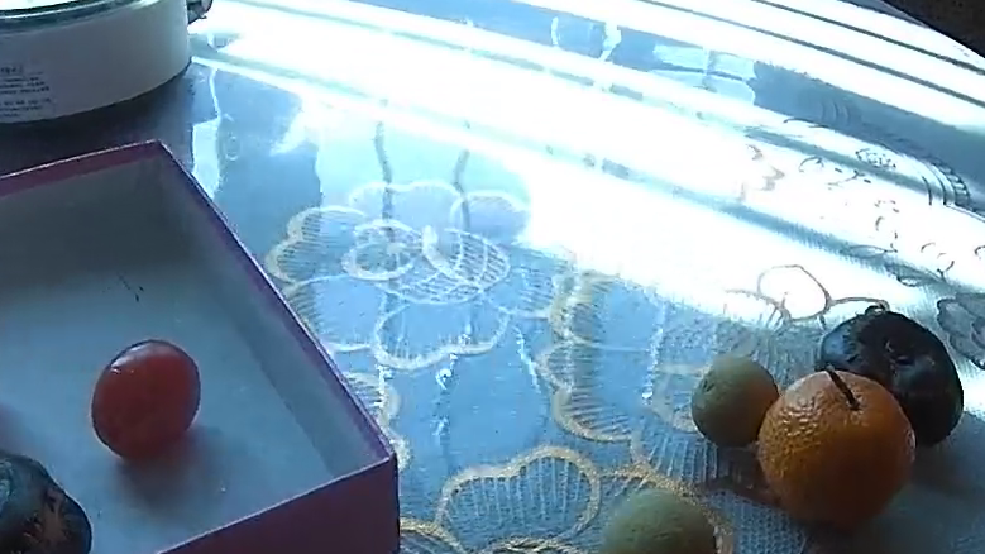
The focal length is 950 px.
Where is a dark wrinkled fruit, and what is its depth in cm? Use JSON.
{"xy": [883, 345], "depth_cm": 26.8}
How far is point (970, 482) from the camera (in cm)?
26.7
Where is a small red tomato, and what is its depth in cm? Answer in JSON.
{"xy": [146, 397], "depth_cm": 21.7}
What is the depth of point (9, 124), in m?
0.375
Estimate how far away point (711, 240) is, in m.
0.360
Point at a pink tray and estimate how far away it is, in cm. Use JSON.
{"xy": [75, 261], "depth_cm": 28.2}
